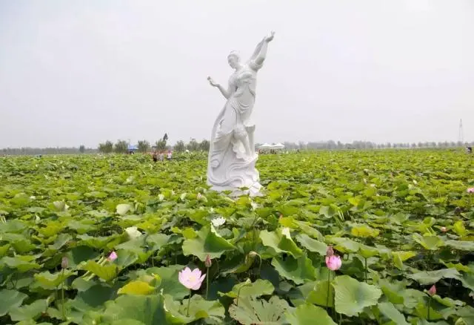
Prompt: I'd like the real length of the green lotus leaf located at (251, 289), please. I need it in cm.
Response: 43 cm

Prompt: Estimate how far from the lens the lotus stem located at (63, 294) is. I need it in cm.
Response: 370 cm

